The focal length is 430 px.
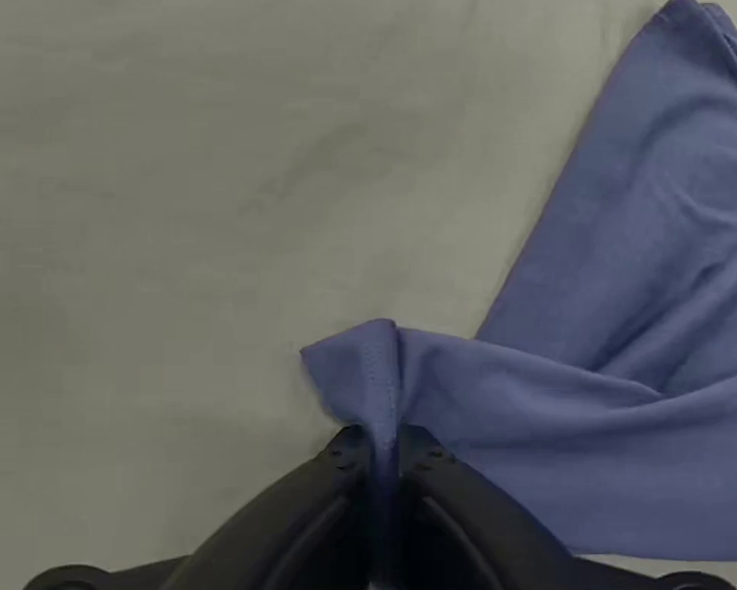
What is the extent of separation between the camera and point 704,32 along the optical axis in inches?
7.75

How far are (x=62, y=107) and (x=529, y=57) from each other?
20.6cm

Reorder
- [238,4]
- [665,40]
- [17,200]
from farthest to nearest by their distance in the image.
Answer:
[665,40], [238,4], [17,200]

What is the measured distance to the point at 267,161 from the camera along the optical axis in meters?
0.139

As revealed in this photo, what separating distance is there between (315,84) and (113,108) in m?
0.079

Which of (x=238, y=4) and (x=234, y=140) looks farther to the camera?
(x=238, y=4)

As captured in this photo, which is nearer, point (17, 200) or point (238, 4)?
point (17, 200)

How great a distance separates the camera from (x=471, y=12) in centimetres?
17.7

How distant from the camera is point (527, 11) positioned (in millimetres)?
184

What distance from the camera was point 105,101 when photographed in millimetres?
136

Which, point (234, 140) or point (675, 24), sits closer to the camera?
point (234, 140)

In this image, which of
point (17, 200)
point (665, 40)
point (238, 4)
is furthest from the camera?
point (665, 40)

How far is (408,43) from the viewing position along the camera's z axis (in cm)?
16.2

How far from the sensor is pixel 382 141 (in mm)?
149

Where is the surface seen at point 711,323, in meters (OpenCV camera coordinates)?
(0.163, 0.019, 0.165)

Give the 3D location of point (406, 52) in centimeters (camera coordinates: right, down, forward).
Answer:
(1.5, -10.0, 16.0)

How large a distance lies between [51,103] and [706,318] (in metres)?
0.303

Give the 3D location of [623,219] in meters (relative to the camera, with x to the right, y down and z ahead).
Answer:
(0.114, -0.032, 0.170)

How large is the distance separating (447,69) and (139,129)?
12.4cm

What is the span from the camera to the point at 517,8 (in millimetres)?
184

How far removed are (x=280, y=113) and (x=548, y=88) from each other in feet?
0.392

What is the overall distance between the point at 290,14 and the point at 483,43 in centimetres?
8.9

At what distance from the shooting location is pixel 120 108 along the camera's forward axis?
13.6cm
